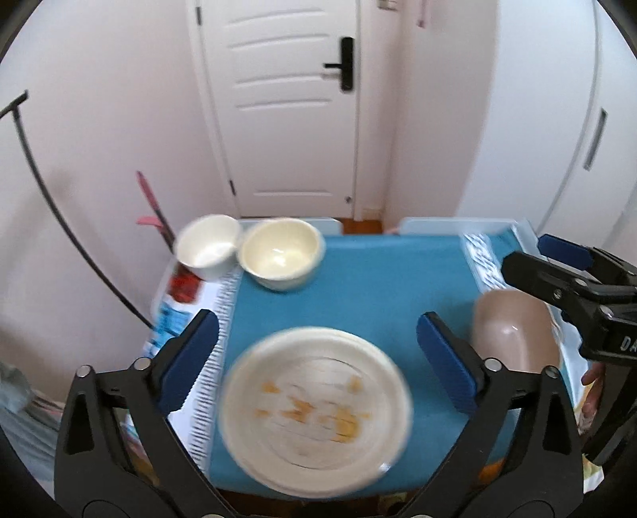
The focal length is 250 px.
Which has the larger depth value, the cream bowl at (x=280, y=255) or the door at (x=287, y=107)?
The more distant is the door.
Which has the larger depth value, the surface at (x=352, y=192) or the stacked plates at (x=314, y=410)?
The more distant is the surface at (x=352, y=192).
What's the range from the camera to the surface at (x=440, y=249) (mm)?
Looks like 428 mm.
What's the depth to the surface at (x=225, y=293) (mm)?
375 mm, roughly.
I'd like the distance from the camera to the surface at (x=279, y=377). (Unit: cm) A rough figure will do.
I'd estimate 26 cm.
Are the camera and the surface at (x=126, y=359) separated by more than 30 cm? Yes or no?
yes
